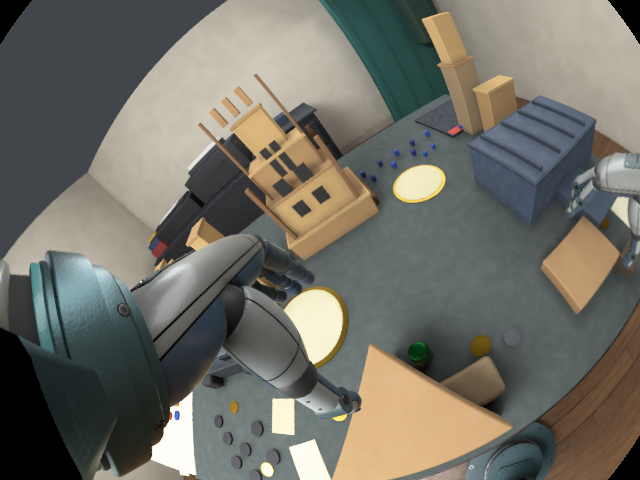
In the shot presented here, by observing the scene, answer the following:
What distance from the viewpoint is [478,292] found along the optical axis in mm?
617

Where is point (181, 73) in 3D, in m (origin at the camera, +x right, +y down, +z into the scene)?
(-1.888, -2.270, 2.073)

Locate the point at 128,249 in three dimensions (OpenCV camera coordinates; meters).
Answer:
(-3.104, 0.154, 2.738)

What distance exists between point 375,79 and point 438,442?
343.1cm

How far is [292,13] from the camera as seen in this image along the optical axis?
189.6cm

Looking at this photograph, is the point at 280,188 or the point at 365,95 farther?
the point at 365,95

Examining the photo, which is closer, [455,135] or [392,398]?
[392,398]

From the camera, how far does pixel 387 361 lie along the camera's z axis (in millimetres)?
477

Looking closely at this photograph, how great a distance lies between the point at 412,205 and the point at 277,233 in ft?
3.033

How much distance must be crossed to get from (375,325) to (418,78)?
11.172 ft

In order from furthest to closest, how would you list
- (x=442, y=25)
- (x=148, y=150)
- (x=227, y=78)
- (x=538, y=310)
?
1. (x=148, y=150)
2. (x=227, y=78)
3. (x=442, y=25)
4. (x=538, y=310)

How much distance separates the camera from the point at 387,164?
51.78 inches

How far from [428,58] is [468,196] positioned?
300.1cm

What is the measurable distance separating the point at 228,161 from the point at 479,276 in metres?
2.451

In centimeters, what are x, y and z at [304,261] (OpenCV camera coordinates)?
(-8.4, 11.6, 121.8)

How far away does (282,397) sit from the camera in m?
0.780

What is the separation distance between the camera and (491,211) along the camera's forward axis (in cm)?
73.7

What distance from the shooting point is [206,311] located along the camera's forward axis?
0.061m

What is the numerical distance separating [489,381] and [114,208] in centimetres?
474.0

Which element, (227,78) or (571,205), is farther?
(227,78)

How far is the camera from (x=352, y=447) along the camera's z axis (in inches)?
14.63

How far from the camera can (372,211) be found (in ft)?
3.616

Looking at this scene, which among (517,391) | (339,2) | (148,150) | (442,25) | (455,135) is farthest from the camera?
(148,150)
